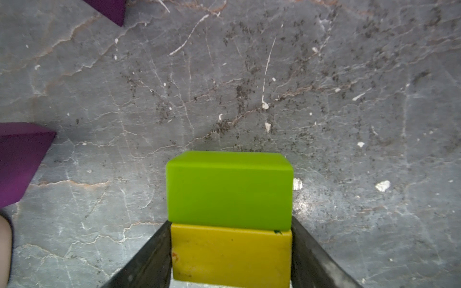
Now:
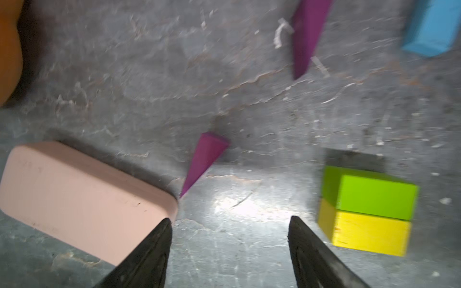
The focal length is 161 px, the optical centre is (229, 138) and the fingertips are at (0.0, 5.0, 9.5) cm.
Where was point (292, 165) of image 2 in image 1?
[143, 156]
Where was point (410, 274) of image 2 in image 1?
out of view
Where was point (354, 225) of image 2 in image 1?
[199, 246]
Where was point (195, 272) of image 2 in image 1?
out of view
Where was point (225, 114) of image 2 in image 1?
[42, 94]
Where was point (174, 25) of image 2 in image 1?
out of view
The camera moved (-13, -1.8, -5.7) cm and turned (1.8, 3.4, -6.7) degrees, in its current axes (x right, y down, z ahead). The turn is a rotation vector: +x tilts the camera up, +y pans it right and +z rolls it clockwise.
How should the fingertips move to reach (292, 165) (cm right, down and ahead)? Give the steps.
Match in image 1: (143, 156)
Lens distortion: small
Without the rotation = (143, 156) rotated by (-1.8, -3.4, 6.7) degrees = (128, 151)
Parallax in x = 128 − 292 = -164 px
Pixels from centre = 128 − 229 = -101 px
Depth = (focal length × move right − pixels from centre × move ahead) / parallax = (161 × (-13) − (-101) × (-5.7)) / (-164) = (-2093 − 575.7) / (-164) = -2668.7 / (-164) = 16.3 cm
Right of the camera = (x − centre x) × depth / focal length = (292 − 229) × 16.3 / 161 = 6.4 cm
Down from the camera = (y − centre y) × depth / focal length = (165 − 138) × 16.3 / 161 = 2.7 cm
Offset = (right, down, depth) − fingertips = (6.4, 2.7, 16.3) − (0.0, 5.0, 9.5) = (6.4, -2.3, 6.8) cm
If I closed now, would that point be between the fingertips? no
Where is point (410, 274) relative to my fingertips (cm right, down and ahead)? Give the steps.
Match in image 1: out of view, so can't triangulate
Estimated depth ≈ 16.4 cm
Right of the camera ≈ 18.5 cm
Down from the camera ≈ 13.1 cm
Offset = (right, down, depth) − fingertips = (18.5, 13.1, 16.4) − (0.0, 5.0, 9.5) = (18.5, 8.1, 6.9) cm
If I closed now, would that point be between the fingertips? no
